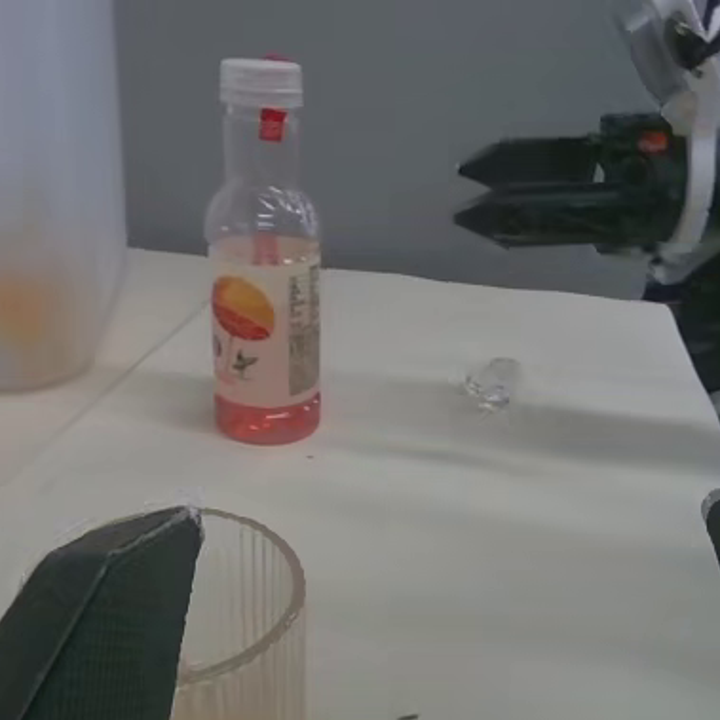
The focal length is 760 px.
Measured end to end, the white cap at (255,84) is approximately 0.040m.
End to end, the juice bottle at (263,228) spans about 0.195m.
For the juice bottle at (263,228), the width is 0.057m.
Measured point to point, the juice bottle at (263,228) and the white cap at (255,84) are 0.067m apart.
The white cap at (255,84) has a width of 0.022m.
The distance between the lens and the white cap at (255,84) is 0.356m.
